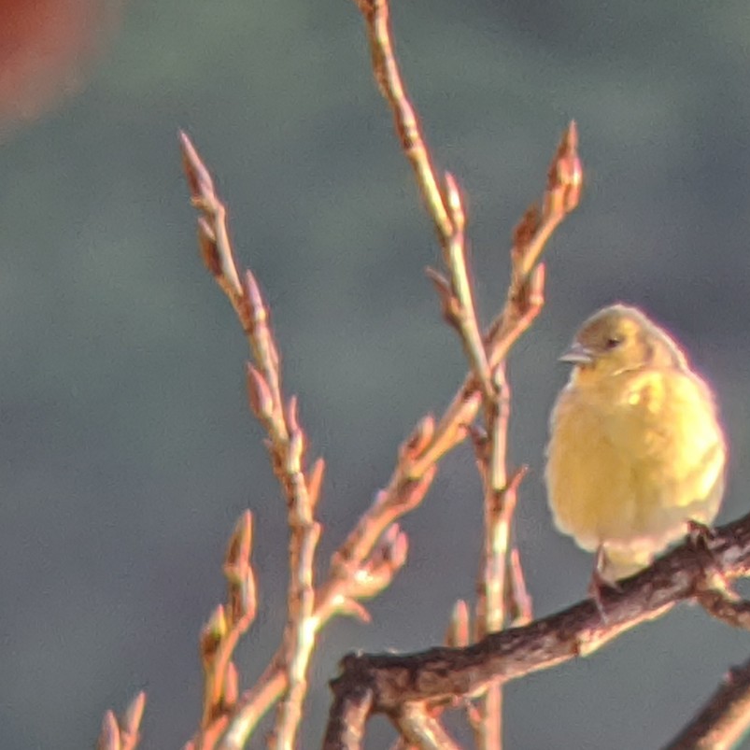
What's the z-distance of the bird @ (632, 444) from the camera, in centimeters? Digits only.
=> 65.8
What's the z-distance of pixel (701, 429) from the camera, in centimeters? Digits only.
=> 66.8
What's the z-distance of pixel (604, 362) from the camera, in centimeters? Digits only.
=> 69.7
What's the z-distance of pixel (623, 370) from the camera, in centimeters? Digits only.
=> 69.2
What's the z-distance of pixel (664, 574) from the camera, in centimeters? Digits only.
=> 49.3
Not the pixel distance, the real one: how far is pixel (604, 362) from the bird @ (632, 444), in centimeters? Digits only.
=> 4.6
